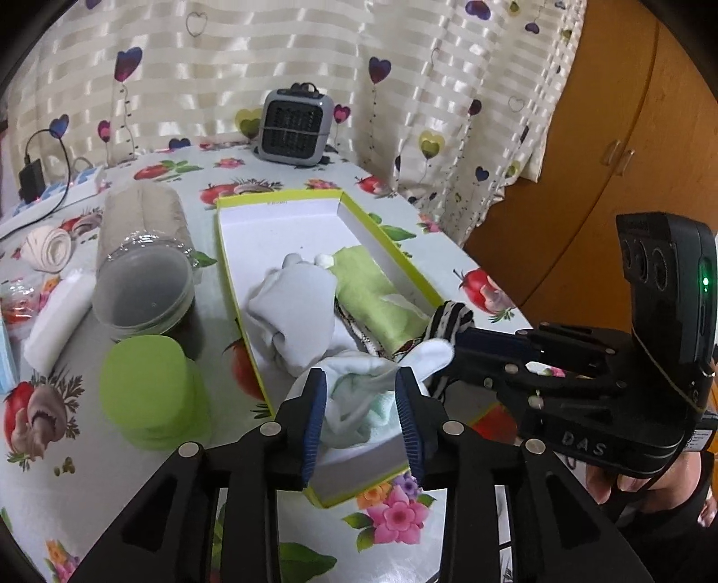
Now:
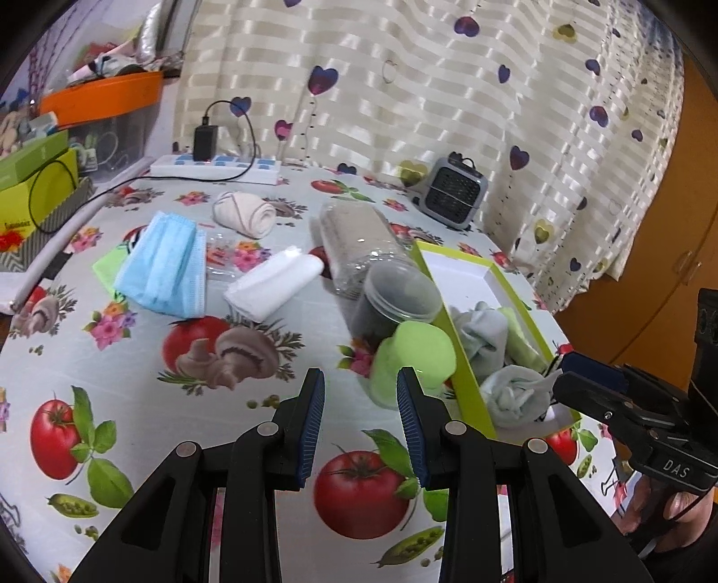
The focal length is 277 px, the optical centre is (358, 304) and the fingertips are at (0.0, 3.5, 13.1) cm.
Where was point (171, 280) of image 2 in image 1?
out of view
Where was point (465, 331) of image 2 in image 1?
[249, 314]
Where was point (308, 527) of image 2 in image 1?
out of view
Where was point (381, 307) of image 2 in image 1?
[104, 327]
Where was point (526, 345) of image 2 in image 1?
[384, 301]
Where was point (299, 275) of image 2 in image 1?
[72, 303]
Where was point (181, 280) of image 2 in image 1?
out of view
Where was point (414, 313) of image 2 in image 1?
[139, 323]
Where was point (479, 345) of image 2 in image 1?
[270, 333]
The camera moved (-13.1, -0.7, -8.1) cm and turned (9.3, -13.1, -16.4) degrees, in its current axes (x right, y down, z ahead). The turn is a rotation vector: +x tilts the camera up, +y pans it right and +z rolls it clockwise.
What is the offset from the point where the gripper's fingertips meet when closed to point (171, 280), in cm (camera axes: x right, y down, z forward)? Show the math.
In image 1: out of view, so can't triangulate
Depth by eye ≈ 18.3 cm
Right of the camera ≈ -14.8 cm
Down from the camera ≈ -1.9 cm
From the fingertips = (right, down, depth) - fingertips = (-14.8, -1.9, 18.3) - (0.0, 3.5, 13.1) = (-14.8, -5.4, 5.2) cm
If I closed now, would that point be between the fingertips? no
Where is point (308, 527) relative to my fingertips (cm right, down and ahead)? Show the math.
In image 1: out of view, so can't triangulate
Depth by eye ≈ 13.0 cm
Right of the camera ≈ -3.2 cm
Down from the camera ≈ 14.0 cm
From the fingertips = (right, down, depth) - fingertips = (-3.2, 14.0, 13.0) - (0.0, 3.5, 13.1) = (-3.2, 10.5, -0.1) cm
If I closed now, would that point be between the fingertips? no
